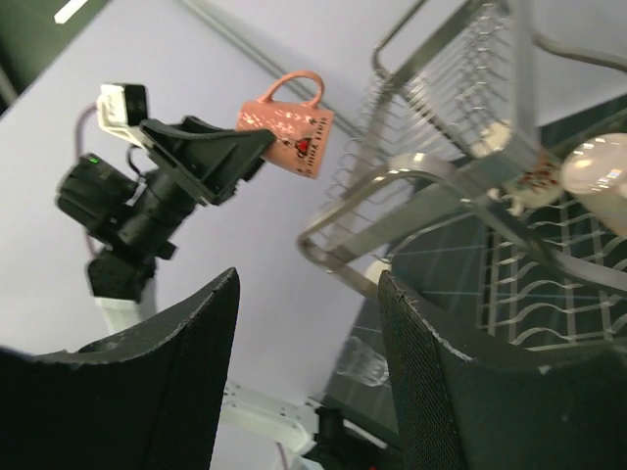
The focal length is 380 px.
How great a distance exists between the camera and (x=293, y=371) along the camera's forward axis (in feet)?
3.25

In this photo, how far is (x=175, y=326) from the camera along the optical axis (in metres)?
0.09

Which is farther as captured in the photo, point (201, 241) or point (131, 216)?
point (201, 241)

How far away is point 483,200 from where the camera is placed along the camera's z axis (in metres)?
0.30

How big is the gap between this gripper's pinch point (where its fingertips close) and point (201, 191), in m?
0.24

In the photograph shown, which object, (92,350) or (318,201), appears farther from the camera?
(318,201)

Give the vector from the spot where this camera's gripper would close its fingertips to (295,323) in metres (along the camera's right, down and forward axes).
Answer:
(-0.049, 0.215, 0.858)

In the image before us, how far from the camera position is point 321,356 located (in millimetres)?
1029

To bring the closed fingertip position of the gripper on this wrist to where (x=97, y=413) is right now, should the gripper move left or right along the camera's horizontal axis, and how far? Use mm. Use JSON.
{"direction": "left", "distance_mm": 29}

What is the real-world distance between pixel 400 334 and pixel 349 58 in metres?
0.93

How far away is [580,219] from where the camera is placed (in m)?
0.57

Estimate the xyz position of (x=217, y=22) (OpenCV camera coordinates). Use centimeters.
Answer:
(-25.2, -55.1, 98.6)

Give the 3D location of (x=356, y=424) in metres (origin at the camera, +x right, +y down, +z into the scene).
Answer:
(0.086, 0.397, 0.798)

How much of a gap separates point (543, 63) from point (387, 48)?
31.3 cm

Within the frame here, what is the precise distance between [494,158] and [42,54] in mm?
2730

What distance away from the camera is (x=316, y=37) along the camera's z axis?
0.91 metres

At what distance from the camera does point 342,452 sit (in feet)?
2.13

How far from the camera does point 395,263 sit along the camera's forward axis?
1.01m

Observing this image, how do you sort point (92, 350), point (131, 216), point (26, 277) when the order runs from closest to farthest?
point (92, 350), point (131, 216), point (26, 277)

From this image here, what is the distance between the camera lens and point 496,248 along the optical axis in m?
0.67

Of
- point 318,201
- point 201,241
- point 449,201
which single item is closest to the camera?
point 449,201

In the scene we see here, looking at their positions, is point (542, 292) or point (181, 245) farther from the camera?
point (181, 245)

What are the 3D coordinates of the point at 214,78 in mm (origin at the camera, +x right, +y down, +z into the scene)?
(-260, -401, 982)

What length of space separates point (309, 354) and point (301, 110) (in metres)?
0.79

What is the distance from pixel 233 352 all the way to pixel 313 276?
11.16 inches

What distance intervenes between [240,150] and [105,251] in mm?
205

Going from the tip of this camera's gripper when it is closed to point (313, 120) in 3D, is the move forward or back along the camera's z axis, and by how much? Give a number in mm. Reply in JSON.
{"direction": "forward", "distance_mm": 201}
